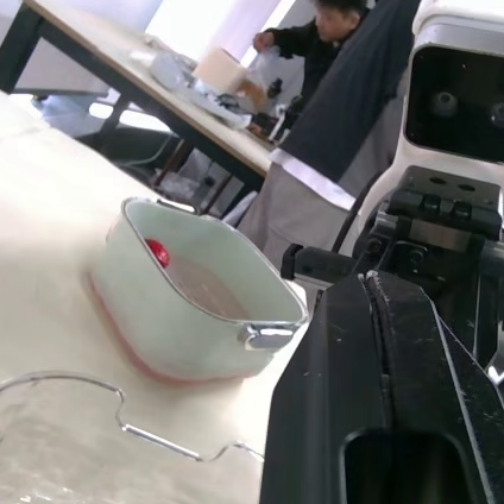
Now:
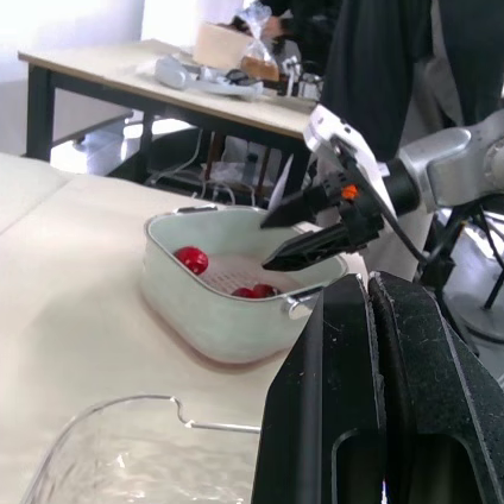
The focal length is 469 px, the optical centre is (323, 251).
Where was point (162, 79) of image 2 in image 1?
[155, 73]
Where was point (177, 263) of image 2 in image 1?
[148, 251]
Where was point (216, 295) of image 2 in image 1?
[180, 297]
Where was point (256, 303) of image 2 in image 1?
[216, 320]
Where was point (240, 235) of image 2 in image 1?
[206, 248]
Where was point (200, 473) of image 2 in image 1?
[103, 487]
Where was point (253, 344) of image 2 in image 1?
[196, 362]
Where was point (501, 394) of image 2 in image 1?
on the gripper
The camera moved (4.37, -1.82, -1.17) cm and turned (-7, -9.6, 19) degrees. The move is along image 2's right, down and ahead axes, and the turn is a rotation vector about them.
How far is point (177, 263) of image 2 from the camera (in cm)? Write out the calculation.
Match in image 1: (148, 251)
Lens distortion: small
Without the rotation = (148, 251) rotated by (7, 9.6, -19) degrees = (231, 238)
Shift in x = 231 − 177 = 54 px
Pixels from centre = 231 − 323 = -92 px
Depth = (focal length × move right − pixels from centre × move ahead) / shift = (469 × 4.37 − (-92) × (-1.17)) / 54 = (2049.53 − 107.64) / 54 = 1941.89 / 54 = 36.0 cm
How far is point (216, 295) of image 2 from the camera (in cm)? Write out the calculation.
Match in image 1: (180, 297)
Lens distortion: small
Without the rotation = (180, 297) rotated by (7, 9.6, -19) degrees = (274, 269)
Shift in x = 274 − 216 = 58 px
Pixels from centre = 274 − 323 = -49 px
Depth = (focal length × move right − pixels from centre × move ahead) / shift = (469 × 4.37 − (-49) × (-1.17)) / 58 = (2049.53 − 57.33) / 58 = 1992.2 / 58 = 34.3 cm
